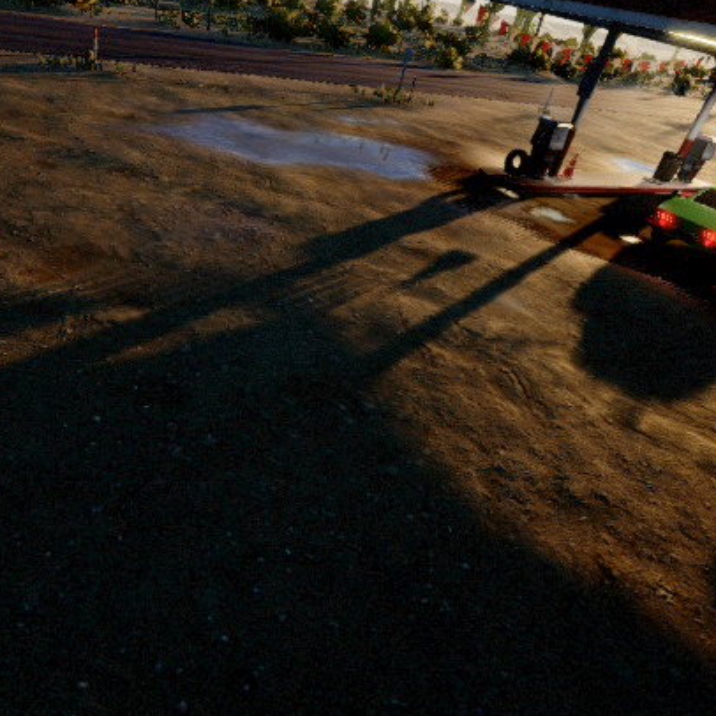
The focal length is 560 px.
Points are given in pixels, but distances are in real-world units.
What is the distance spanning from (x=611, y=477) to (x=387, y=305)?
3672 mm

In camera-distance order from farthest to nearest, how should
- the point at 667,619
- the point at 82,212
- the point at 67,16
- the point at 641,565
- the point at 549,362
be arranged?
the point at 67,16
the point at 82,212
the point at 549,362
the point at 641,565
the point at 667,619

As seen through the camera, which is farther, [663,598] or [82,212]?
[82,212]

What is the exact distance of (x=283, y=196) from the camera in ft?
37.2

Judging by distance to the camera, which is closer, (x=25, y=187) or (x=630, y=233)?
(x=25, y=187)

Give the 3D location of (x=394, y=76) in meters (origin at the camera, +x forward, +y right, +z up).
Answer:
(28.73, 1.62, 13.94)

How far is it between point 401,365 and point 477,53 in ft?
178

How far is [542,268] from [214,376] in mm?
7337

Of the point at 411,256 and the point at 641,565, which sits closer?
the point at 641,565

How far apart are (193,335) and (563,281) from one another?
7138 millimetres

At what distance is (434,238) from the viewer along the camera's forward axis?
1119cm

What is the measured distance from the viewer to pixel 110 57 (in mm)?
18629

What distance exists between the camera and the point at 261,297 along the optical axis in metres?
7.82

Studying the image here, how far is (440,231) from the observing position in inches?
459

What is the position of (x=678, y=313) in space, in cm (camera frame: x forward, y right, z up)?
(1077, 558, 78)

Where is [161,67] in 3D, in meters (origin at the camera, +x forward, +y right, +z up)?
(19.12, -6.89, 10.06)

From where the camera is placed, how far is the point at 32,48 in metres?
17.3

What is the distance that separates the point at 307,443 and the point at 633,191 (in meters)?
17.3

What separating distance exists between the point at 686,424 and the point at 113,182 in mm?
9878

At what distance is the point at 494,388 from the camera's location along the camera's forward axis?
287 inches

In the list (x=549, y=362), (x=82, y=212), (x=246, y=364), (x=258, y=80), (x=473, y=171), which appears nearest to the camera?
(x=246, y=364)

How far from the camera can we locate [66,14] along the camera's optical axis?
83.2ft

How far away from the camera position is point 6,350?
5.68 meters
